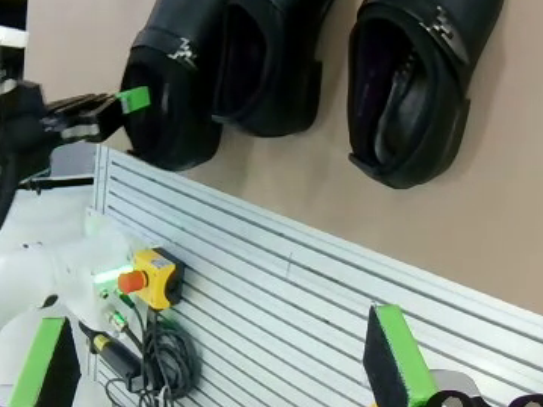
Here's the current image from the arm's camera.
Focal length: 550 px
Find the distance between the spot at pixel x=313, y=126 and the camera. Answer in centimeters. Answer: Approx. 52.9cm.
If you stretched a string from the spot at pixel x=362, y=209 straight to the spot at pixel x=285, y=316, how long would it be, in centimeters? Answer: Approx. 31.7cm.
What's the camera-distance offset of the spot at pixel x=185, y=203 beyond the spot at pixel x=203, y=114, in centimeters? Answer: Approx. 34.3cm.
Range to the spot at pixel x=91, y=363, in centimeters? Answer: Approx. 115.4cm.
Judging by depth only, is the spot at pixel x=123, y=165 nearer to the viewer than the spot at pixel x=362, y=209? Answer: No.
Between the spot at pixel x=91, y=363 and the spot at pixel x=203, y=114, how far is it, in centimeters? Answer: Approx. 82.2cm.
